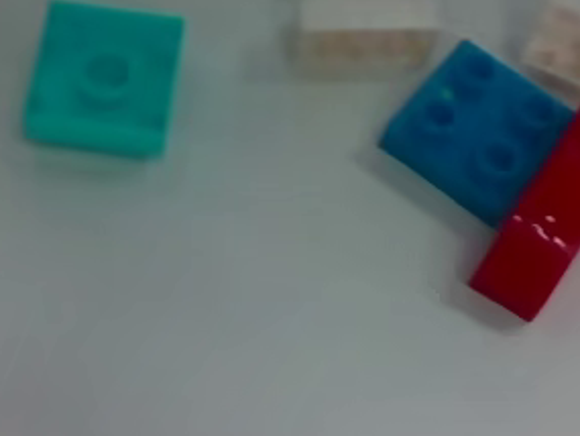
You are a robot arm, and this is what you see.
**What's the as-the-crow-flies distance from the teal block at (102, 76) to the spot at (78, 5)?**
About 0.7 inches.

**distance from camera to the teal block at (102, 76)?**
About 10.7 inches.

**What depth would a depth sensor at the camera report for the spot at (102, 121)?**
About 10.5 inches.

**In this image, is the spot at (265, 400) over 6 inches away from the camera?**
Yep.

**What distance separates the spot at (37, 80) from the camera?**
About 10.5 inches.

**I'm checking: the spot at (204, 74) further than 20 inches from the camera?**
Nope.

**How far back from the lens is the spot at (239, 113)?**
About 11.1 inches.

**Report the depth value at the spot at (41, 192).**
About 10.5 inches.

